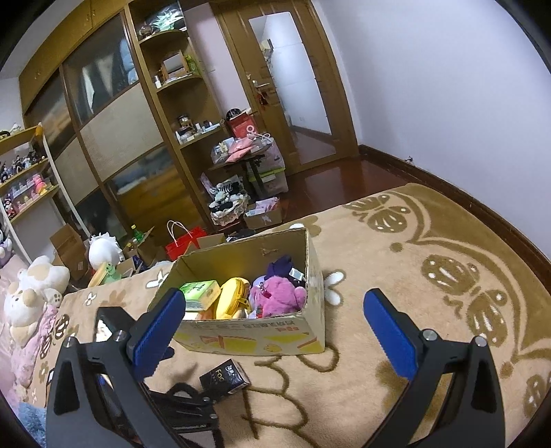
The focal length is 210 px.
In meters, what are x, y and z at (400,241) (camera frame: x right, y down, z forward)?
(0.230, 0.023, 0.341)

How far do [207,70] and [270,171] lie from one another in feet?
3.636

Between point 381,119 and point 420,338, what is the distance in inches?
72.63

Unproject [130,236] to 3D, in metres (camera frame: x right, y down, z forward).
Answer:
(-1.194, 0.063, 1.467)

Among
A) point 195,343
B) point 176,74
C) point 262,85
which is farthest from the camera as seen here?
point 262,85

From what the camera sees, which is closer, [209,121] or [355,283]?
[355,283]

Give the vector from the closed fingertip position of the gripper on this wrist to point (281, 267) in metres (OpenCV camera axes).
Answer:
(0.009, 0.019, 0.172)

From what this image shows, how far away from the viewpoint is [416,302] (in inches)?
9.47

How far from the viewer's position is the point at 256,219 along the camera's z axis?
1349mm

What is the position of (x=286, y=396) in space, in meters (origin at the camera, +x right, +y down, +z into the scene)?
(0.015, 0.215, 0.209)

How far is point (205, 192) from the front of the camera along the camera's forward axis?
145.1cm

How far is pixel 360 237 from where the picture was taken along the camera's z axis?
0.394 m

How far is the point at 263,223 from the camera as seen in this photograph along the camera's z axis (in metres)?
1.362

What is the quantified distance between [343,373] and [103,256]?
124.7cm

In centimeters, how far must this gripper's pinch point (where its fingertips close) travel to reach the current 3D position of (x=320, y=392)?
18.8

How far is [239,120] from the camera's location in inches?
61.27

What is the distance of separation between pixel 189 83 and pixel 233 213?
100.5 centimetres

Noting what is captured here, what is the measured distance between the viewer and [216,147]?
4.310ft

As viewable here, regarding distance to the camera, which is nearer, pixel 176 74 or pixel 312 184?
pixel 176 74

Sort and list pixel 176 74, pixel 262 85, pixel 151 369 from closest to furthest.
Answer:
pixel 151 369, pixel 176 74, pixel 262 85

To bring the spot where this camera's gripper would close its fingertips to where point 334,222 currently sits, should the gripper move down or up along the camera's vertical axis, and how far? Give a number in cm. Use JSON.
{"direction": "up", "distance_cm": 5.0}

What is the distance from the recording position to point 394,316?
0.077m

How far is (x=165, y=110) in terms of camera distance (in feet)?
3.586

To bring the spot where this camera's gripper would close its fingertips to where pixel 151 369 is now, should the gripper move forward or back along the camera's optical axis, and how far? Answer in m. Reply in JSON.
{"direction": "back", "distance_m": 0.068}

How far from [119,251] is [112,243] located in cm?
6.3

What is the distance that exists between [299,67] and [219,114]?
0.927 m

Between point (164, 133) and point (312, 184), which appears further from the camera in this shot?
point (312, 184)
